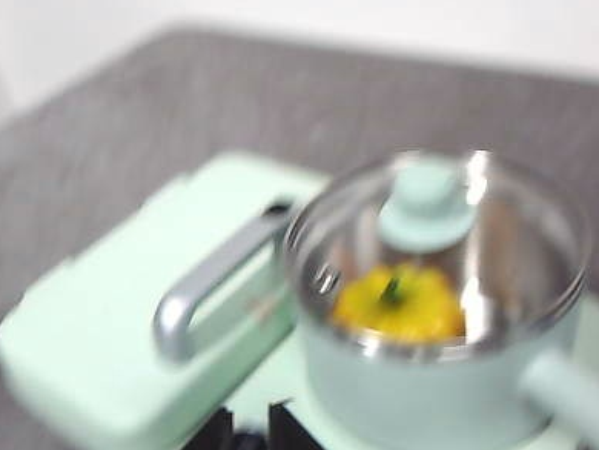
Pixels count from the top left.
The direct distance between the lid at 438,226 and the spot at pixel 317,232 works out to 8.1 centimetres.
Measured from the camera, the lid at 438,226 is 35.5 centimetres away.
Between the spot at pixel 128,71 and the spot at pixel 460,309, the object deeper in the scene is the spot at pixel 128,71.
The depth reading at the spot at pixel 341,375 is 36.1 centimetres.
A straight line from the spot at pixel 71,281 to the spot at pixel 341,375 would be 22.9 centimetres long.
